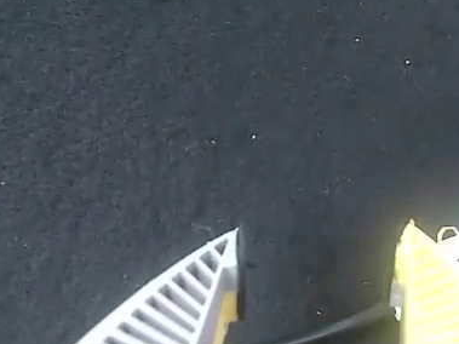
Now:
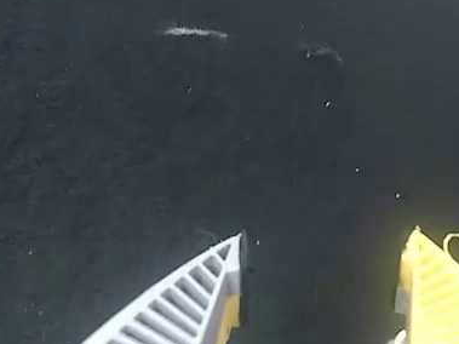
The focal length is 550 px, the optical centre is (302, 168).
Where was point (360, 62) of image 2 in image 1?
out of view
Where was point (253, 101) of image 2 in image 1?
out of view
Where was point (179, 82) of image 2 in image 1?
out of view
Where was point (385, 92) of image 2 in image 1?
out of view
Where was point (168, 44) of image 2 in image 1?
out of view
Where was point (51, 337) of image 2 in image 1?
[41, 269]
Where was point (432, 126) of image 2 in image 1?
out of view
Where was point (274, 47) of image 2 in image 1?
out of view
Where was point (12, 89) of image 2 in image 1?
out of view
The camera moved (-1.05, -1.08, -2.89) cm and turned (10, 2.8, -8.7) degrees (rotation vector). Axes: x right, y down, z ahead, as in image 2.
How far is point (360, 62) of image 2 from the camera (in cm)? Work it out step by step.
In image 1: out of view, so can't triangulate
Depth by eye ≈ 31.8 cm
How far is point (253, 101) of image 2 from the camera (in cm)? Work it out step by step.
In image 1: out of view, so can't triangulate
Depth by eye ≈ 28.3 cm
